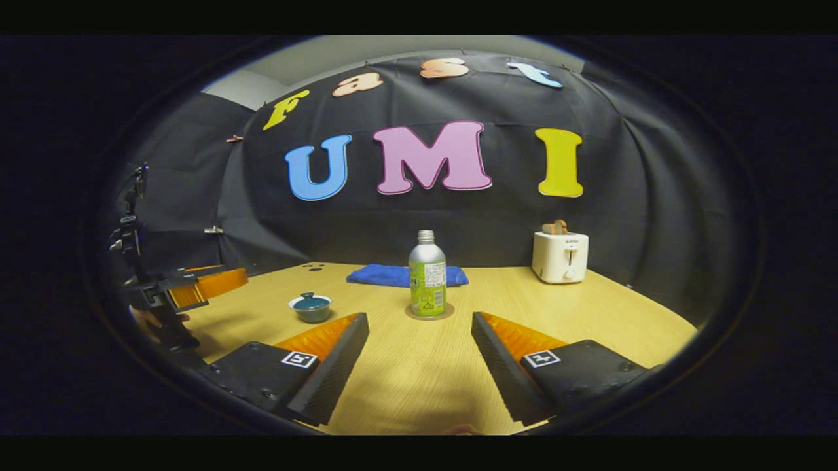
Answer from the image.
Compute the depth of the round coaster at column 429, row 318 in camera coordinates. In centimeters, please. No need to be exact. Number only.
36
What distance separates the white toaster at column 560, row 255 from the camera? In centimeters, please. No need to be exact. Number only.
43
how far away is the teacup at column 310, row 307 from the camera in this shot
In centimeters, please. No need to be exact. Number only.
33
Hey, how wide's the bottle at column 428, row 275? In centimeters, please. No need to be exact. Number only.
6
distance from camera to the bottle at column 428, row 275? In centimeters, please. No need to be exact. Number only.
34
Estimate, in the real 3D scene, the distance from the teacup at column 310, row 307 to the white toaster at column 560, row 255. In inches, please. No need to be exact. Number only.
22
